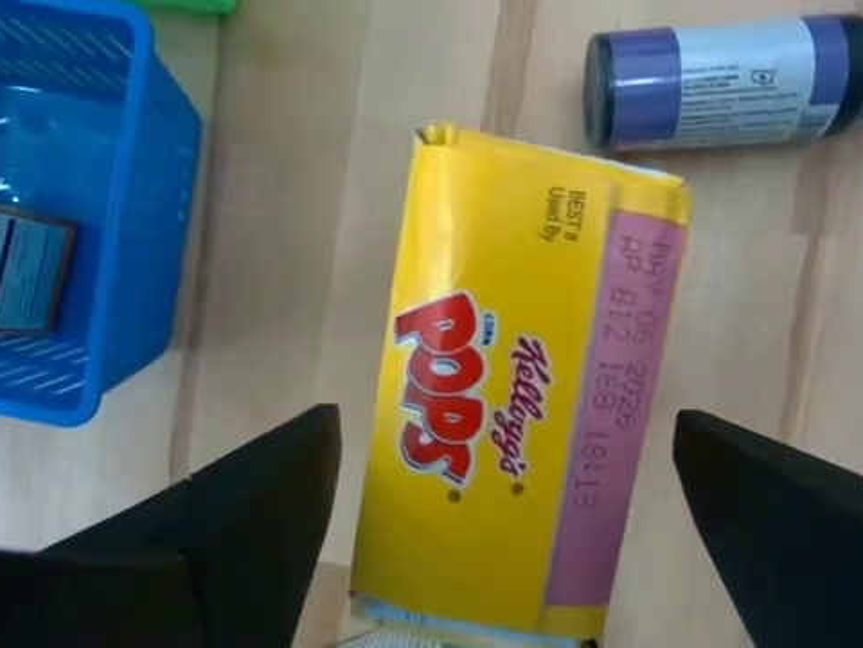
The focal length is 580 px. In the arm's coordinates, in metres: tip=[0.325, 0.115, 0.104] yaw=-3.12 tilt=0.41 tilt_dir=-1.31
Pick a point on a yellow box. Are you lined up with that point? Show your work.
Yellow box: pixel (545, 233)
Spot straight below the gripper: (510, 430)
Error right in the picture ≈ 0.006 m
Error up in the picture ≈ 0.030 m
Picture right, in the arm's axes = (cos(yaw), sin(yaw)) = (cos(-3.12), sin(-3.12)) = (-1.000, -0.022)
Picture up, in the arm's axes = (-sin(yaw), cos(yaw)) = (0.022, -1.000)
Move = error right * picture right + error up * picture up = 0.006 * (-1.000, -0.022) + 0.030 * (0.022, -1.000) = (-0.005, -0.030) m
Goal = tip + move = (0.325, 0.115) + (-0.005, -0.030) = (0.320, 0.085) m
Distance to move = sqrt((-0.005)^2 + (-0.030)^2) = 0.030 m
Lined up (within 0.02 m)? 0.030 >= 0.02, so no
